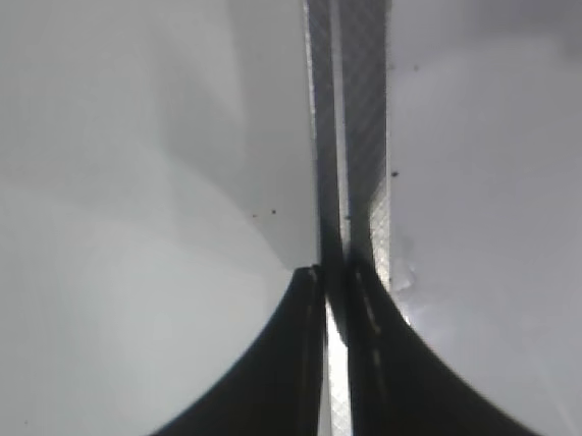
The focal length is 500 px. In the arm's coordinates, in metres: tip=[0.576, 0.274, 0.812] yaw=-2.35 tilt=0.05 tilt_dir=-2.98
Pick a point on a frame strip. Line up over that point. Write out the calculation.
Frame strip: at (358, 100)
Where the gripper would land: (334, 288)
Offset right in the picture ≈ 0.005 m
Offset up in the picture ≈ 0.051 m
Picture right, in the arm's axes = (cos(yaw), sin(yaw)) = (cos(-2.35), sin(-2.35)) = (-0.703, -0.711)
Picture up, in the arm's axes = (-sin(yaw), cos(yaw)) = (0.711, -0.703)
Move = offset right · picture right + offset up · picture up = 0.005 · (-0.703, -0.711) + 0.051 · (0.711, -0.703) = (0.033, -0.039) m
Target = tip + move = (0.576, 0.274) + (0.033, -0.039) = (0.609, 0.235) m
Length of the move = √(0.033² + (-0.039)²) = 0.051 m
Lined up before the move (within 0.02 m)? 0.051 ≥ 0.02, so no
